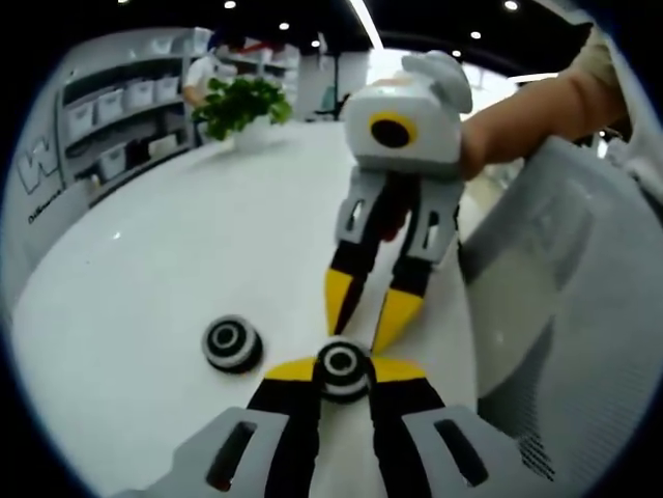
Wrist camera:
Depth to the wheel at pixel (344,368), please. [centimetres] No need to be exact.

Its depth is about 12cm.

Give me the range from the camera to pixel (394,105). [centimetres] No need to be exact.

That's 9cm.

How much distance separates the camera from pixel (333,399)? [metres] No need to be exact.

I'd say 0.11m.

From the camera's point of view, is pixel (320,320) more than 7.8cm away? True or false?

true

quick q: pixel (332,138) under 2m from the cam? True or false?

true

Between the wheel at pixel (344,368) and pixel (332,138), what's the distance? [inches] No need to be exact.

It comes to 35in.

